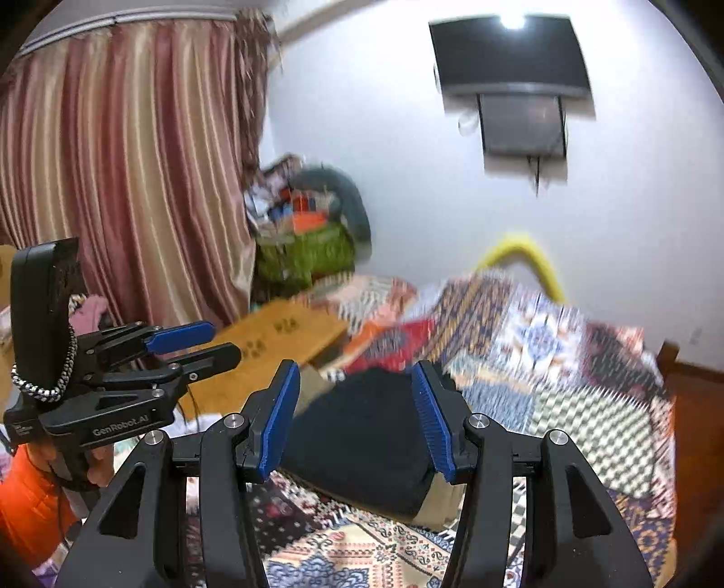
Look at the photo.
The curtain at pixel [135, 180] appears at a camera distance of 107 centimeters.
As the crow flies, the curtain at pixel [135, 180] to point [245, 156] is 86 centimeters.
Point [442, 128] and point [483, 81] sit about 35 centimeters from each other.
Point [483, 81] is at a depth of 89 centimeters.
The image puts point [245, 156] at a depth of 173 centimeters.
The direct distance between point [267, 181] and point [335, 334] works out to 140 centimeters.
